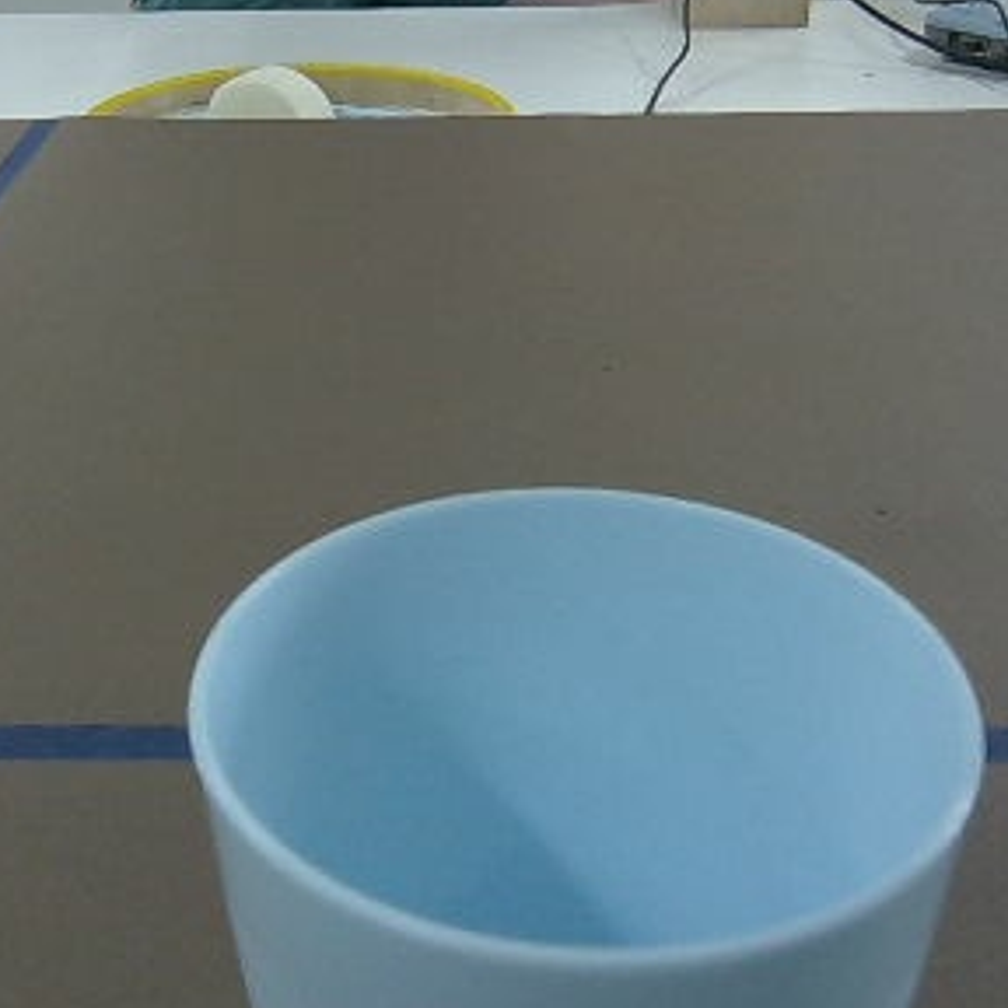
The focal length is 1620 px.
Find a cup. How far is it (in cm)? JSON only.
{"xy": [589, 775], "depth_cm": 20.3}
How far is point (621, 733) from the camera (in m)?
0.20
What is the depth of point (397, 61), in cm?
115.5
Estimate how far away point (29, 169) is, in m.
0.59
